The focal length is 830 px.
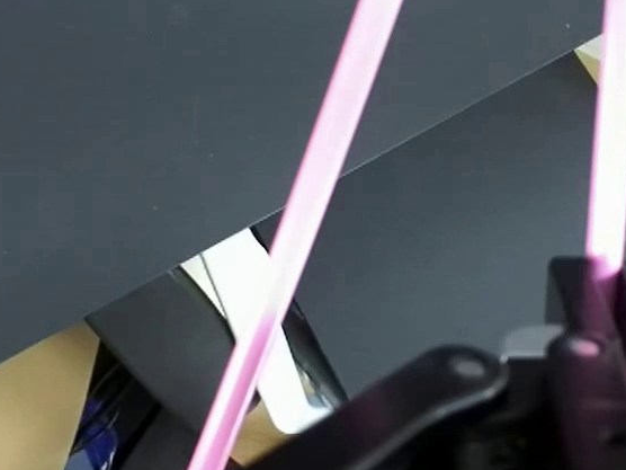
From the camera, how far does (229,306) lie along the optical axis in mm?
714

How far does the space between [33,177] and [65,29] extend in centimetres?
8.5

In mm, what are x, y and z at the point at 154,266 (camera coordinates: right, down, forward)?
(-98, 20, 550)

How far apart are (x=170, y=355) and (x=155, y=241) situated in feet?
0.705

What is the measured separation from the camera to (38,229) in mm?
504

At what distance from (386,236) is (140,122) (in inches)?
14.82

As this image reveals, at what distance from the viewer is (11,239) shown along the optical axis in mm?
501

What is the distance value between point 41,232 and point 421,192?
1.420 ft

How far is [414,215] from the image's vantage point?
0.835 m

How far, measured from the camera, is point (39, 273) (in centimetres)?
51.8

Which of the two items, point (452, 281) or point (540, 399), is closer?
point (540, 399)

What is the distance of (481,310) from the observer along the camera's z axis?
31.49 inches

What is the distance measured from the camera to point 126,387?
3.137ft

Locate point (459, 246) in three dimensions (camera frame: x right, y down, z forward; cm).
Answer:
(14.9, 1.1, 82.5)

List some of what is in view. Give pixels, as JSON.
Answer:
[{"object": "hanger", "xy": [617, 98]}]

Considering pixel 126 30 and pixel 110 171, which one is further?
pixel 110 171

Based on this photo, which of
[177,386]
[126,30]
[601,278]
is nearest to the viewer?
[601,278]

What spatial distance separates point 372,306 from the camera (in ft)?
2.612
